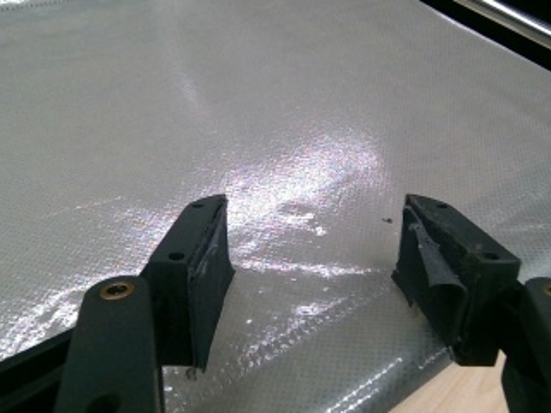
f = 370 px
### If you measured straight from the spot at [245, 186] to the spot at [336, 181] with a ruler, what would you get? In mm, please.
47

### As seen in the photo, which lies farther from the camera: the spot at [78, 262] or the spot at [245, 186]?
spot at [245, 186]

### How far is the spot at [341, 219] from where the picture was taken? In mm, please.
176

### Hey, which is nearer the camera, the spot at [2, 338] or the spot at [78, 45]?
spot at [2, 338]

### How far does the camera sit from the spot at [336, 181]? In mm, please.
192

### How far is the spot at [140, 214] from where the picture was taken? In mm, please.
175

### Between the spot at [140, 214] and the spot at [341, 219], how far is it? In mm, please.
94

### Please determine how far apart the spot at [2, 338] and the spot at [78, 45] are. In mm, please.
235

